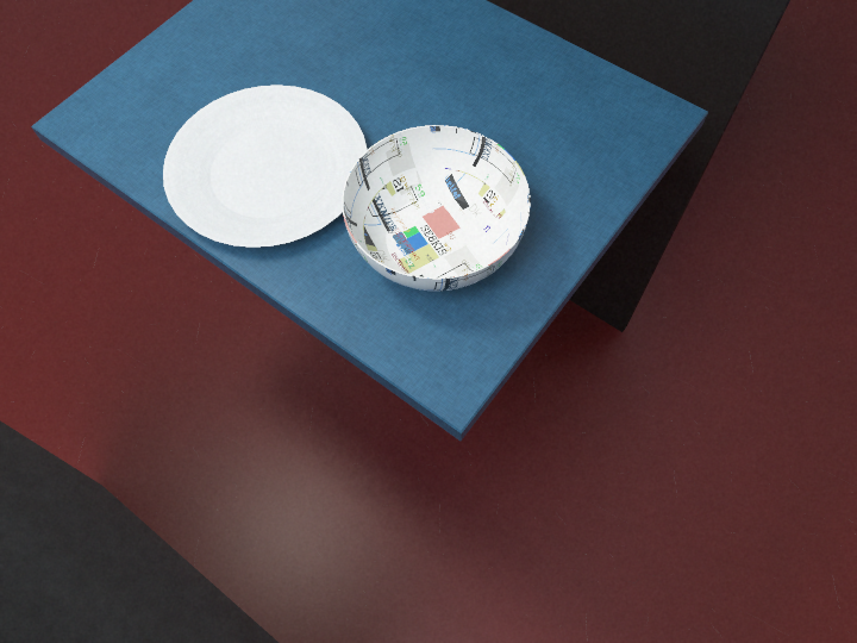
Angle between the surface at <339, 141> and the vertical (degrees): 70 degrees
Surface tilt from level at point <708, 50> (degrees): 90 degrees
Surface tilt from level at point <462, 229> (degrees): 0 degrees
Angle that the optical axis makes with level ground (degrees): 63 degrees
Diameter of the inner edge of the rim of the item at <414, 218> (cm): 20.7 cm
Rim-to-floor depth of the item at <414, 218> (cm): 7.7 cm
